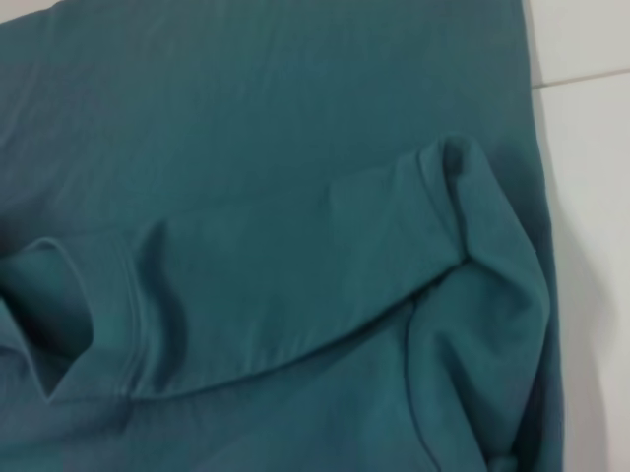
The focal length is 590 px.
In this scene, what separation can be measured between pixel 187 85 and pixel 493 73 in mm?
196

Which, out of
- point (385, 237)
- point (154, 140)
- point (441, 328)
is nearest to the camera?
point (441, 328)

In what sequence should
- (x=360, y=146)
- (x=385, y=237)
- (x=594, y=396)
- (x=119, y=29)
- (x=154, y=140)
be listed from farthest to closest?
(x=119, y=29) → (x=154, y=140) → (x=360, y=146) → (x=385, y=237) → (x=594, y=396)

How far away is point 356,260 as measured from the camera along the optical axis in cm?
27.3

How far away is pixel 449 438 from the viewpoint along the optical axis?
21.5cm

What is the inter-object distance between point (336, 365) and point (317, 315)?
26mm

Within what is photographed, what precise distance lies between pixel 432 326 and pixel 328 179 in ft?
0.33

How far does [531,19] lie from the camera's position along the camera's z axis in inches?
12.49

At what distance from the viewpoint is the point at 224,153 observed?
0.34m

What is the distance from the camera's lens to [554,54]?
0.30 meters

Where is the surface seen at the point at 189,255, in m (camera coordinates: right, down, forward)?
(-0.068, 0.009, 0.312)

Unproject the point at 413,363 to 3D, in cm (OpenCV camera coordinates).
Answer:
(3.7, 4.9, 23.5)

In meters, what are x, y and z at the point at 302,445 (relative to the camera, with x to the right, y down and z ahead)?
(-0.007, 0.081, 0.234)

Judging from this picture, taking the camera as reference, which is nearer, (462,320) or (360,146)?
(462,320)

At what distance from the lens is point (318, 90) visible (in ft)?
1.13

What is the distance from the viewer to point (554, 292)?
23.3 centimetres

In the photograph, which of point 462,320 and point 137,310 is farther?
point 137,310

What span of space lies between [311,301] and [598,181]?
0.13m

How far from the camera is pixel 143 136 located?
1.242 feet

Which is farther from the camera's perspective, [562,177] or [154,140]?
[154,140]

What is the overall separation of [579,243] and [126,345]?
0.696 feet

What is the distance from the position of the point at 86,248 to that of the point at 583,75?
27.6cm

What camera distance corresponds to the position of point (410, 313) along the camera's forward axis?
0.25 metres
